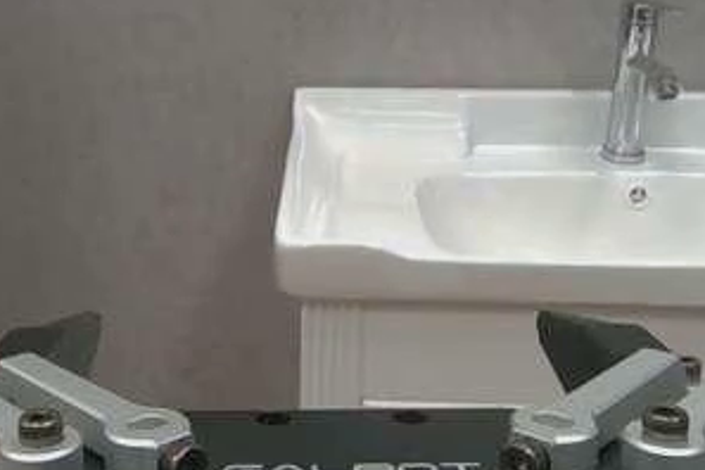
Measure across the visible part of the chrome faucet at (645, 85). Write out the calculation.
Real size ≈ 18.9 cm
Opposite edges: (634, 163), (658, 4)
Size in pixels = sqrt((658 - 634)^2 + (163 - 4)^2) = 161 px
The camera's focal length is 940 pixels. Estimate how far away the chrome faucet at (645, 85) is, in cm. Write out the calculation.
Depth = focal length * real size / size in pixels = 940 * 18.9 / 161 = 110.3 cm
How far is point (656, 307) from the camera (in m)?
0.720
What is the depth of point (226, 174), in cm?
120.5
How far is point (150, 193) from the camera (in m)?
1.216
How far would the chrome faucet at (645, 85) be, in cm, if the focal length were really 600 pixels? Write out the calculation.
Depth = focal length * real size / size in pixels = 600 * 18.9 / 161 = 70.4 cm
